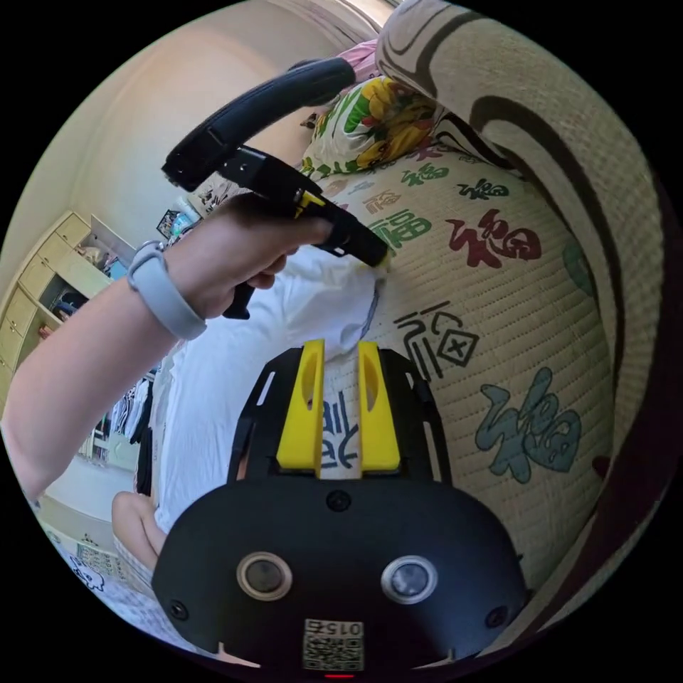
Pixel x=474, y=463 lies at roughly 11 cm from the camera.
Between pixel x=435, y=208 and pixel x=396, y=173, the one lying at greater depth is pixel x=396, y=173.
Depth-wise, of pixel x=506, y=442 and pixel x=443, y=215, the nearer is pixel x=506, y=442.
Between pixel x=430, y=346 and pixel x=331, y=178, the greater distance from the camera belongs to pixel x=331, y=178.
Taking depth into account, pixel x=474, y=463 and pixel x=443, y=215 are 31 cm apart.
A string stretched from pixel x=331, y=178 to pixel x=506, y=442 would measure 89 cm.
